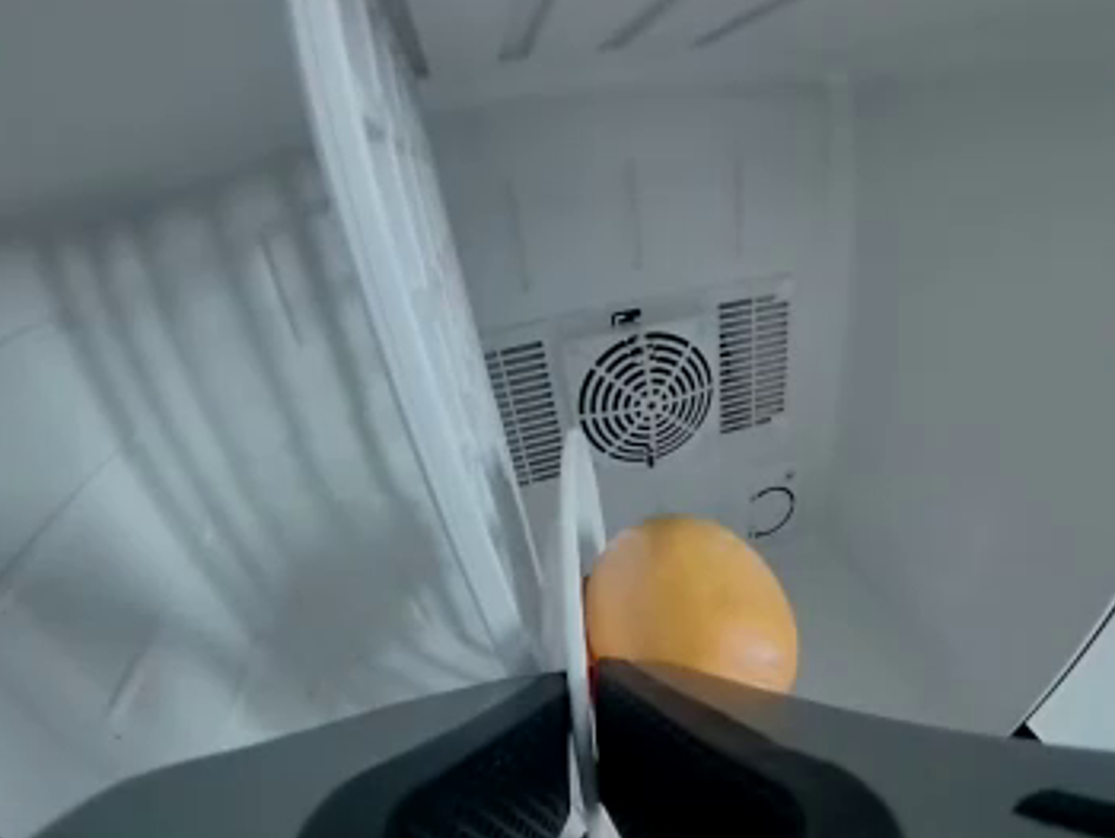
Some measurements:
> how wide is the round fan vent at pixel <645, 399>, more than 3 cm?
yes
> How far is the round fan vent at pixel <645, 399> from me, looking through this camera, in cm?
26.1
